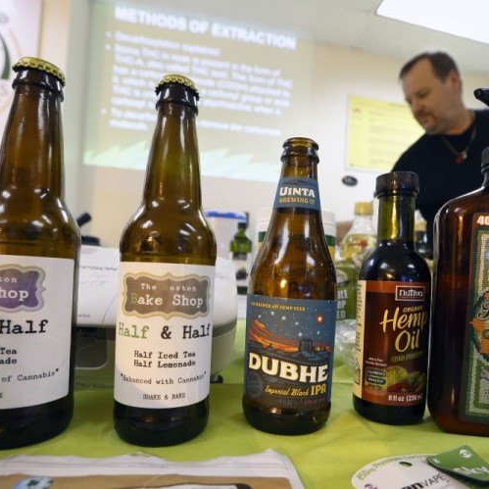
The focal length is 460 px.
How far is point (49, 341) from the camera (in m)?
0.274
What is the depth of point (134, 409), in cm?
27.6
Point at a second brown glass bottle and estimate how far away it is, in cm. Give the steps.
Position in the image: (167, 286)
Edge pixels: (158, 445), (178, 77)
Apparent size = √((178 - 158)² + (445 - 77)²) = 369 px
True size ≈ 22.4 cm
Depth = focal length · true size / apparent size = 460 · 22.4 / 369 = 27.9 cm
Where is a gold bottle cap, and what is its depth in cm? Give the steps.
Position in the image: (40, 67)
Edge pixels: (18, 60), (65, 77)
Apparent size = √((65 - 18)² + (77 - 60)²) = 50 px
True size ≈ 3.0 cm
Depth = focal length · true size / apparent size = 460 · 3.0 / 50 = 27.6 cm
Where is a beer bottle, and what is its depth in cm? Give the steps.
Position in the image: (20, 281)
Edge pixels: (8, 446), (37, 61)
Apparent size = √((37 - 8)² + (446 - 61)²) = 386 px
True size ≈ 22.6 cm
Depth = focal length · true size / apparent size = 460 · 22.6 / 386 = 26.9 cm
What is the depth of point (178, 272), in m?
0.277
